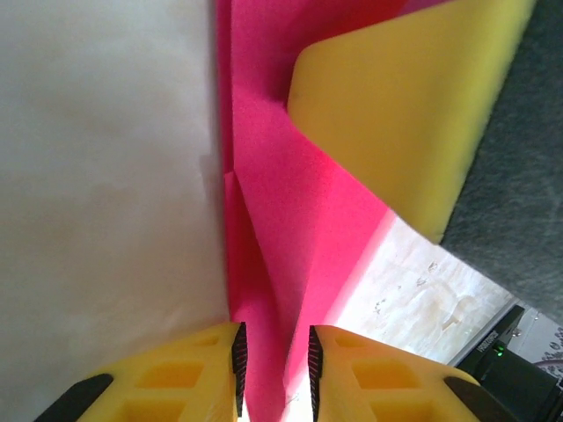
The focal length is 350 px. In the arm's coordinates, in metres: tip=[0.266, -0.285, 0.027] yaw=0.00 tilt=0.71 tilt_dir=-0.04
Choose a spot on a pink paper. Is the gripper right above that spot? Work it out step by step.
Pink paper: at (303, 221)
Spot straight below the gripper: (254, 318)
Error right in the image ≈ 0.018 m
Error up in the image ≈ 0.026 m
Image right, in the arm's axes = (cos(yaw), sin(yaw)) = (cos(0.00), sin(0.00)) = (1.000, 0.000)
Image up, in the arm's axes = (-sin(yaw), cos(yaw)) = (0.000, 1.000)
Move = error right · image right + error up · image up = 0.018 · (1.000, 0.000) + 0.026 · (0.000, 1.000) = (0.018, 0.026) m
Goal = tip + move = (0.266, -0.285) + (0.018, 0.026) = (0.284, -0.259) m
Distance to move = √(0.018² + 0.026²) = 0.032 m
Lined up (within 0.02 m)? 0.032 ≥ 0.02, so no
